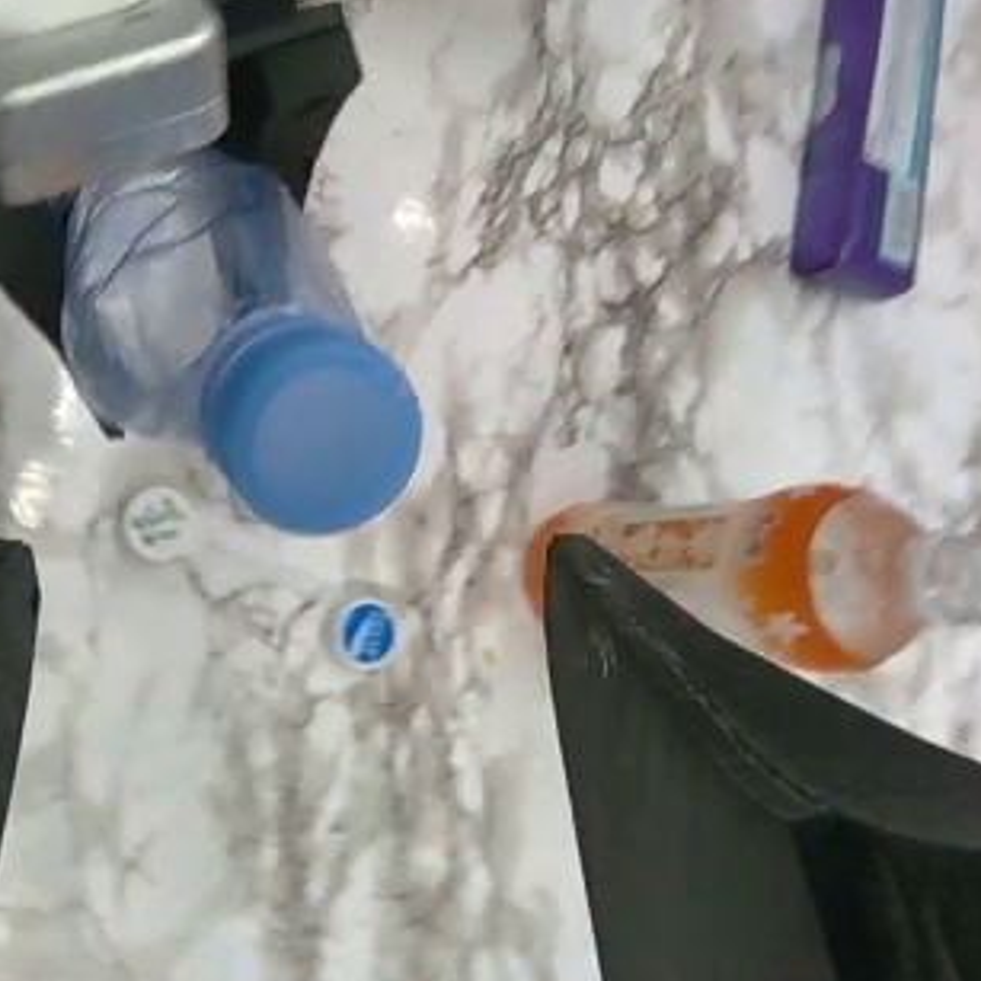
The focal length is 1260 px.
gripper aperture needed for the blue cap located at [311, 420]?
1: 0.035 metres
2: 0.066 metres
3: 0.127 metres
1: 0.035 metres
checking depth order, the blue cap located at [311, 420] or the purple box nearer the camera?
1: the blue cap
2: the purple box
1: the blue cap
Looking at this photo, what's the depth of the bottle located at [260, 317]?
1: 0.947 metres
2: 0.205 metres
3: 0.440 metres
2: 0.205 metres
